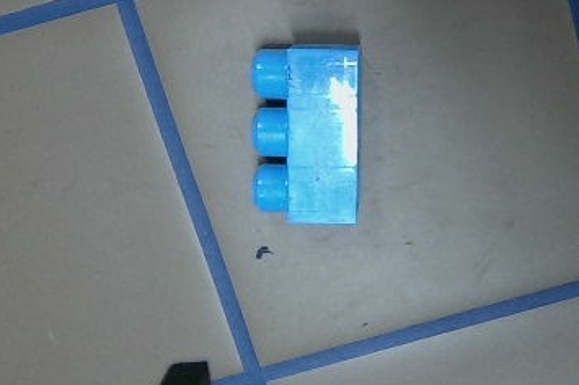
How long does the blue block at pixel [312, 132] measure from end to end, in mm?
91 mm or so.
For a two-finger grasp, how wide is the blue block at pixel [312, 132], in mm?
roughly 54 mm
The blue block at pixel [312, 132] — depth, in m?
0.382 m from the camera.
